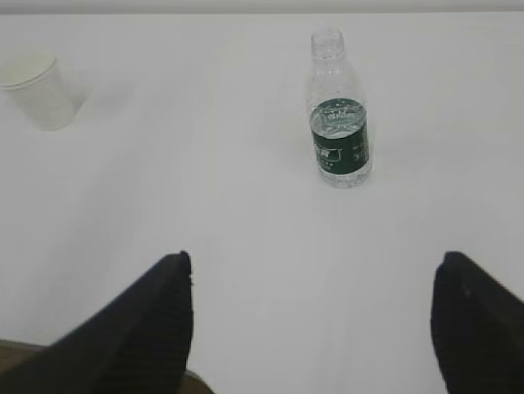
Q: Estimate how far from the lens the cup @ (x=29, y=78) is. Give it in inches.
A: about 23.6 inches
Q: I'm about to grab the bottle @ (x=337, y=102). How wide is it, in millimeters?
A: about 57 millimeters
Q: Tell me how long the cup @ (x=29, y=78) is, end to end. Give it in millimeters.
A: about 96 millimeters
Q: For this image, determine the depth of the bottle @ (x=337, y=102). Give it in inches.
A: about 18.8 inches
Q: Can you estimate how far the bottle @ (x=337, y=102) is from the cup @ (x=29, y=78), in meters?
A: about 0.381 meters
